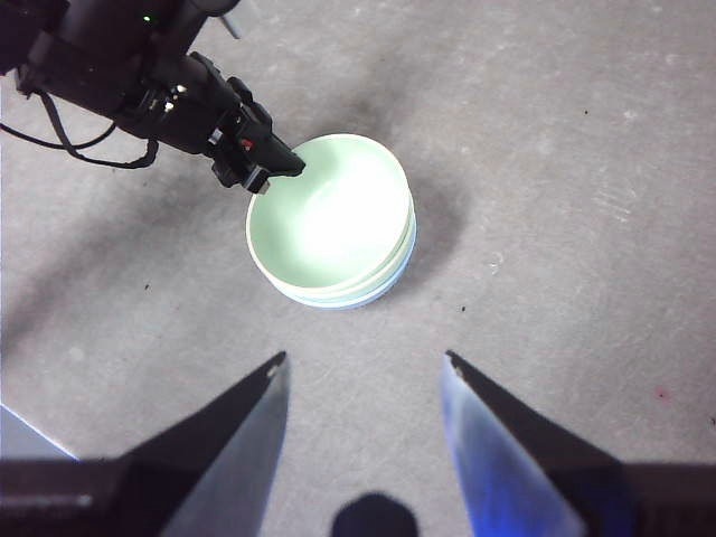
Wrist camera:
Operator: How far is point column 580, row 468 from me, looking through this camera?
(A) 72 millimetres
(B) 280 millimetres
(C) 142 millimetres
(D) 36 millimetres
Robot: (A) 72 millimetres
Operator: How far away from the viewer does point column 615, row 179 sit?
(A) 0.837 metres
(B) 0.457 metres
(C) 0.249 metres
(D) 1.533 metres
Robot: (B) 0.457 metres
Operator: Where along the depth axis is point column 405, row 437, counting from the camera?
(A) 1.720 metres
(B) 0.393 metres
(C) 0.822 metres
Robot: (B) 0.393 metres
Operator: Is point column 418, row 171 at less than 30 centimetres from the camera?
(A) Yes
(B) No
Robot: (B) No
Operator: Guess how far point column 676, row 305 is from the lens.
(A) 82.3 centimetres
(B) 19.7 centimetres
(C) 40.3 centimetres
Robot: (C) 40.3 centimetres
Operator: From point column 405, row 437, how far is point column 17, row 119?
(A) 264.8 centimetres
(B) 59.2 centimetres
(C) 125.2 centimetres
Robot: (B) 59.2 centimetres
